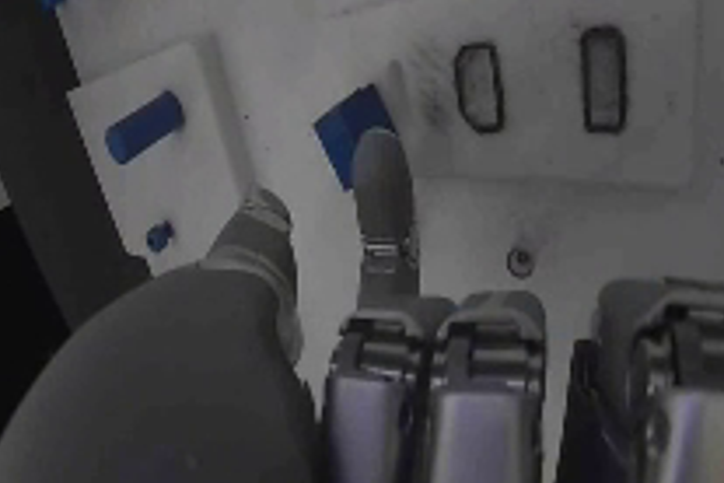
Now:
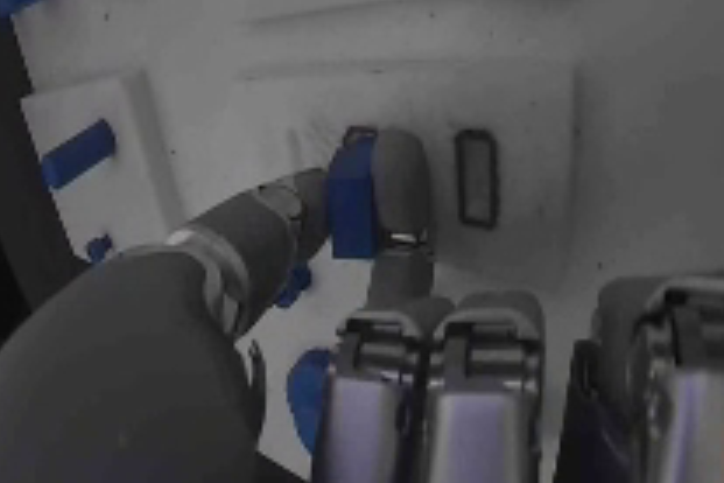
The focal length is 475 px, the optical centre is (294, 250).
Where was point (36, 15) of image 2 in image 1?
[86, 0]
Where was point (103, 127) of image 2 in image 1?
[168, 98]
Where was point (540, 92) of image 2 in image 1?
out of view
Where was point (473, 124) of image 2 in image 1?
[599, 21]
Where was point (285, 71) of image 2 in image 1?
[386, 0]
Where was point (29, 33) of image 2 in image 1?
[77, 21]
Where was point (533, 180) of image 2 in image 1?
[660, 74]
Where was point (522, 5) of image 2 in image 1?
out of view
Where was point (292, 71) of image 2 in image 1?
out of view
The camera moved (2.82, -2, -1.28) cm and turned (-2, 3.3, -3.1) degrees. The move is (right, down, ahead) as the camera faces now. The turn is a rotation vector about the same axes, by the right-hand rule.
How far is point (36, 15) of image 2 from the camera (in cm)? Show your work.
Match in image 1: (86, 0)
Lens distortion: too large to triangulate
Depth ≈ 25.9 cm
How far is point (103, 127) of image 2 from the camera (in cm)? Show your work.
Match in image 1: (168, 98)
Lens distortion: too large to triangulate
Depth ≈ 22.6 cm
